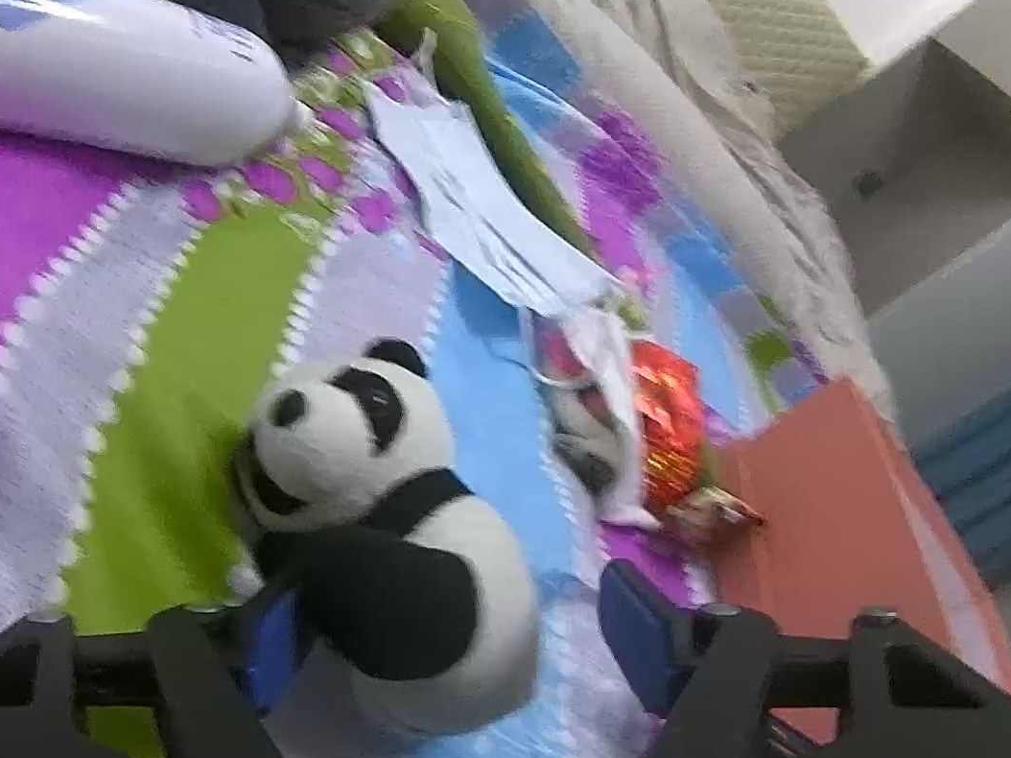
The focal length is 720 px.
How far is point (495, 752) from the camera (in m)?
0.21
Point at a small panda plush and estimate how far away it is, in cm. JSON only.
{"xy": [409, 573], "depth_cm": 14.6}
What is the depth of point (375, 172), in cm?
34.2
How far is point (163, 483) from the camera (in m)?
0.18
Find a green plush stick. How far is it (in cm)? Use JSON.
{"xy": [425, 5], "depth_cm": 45.9}
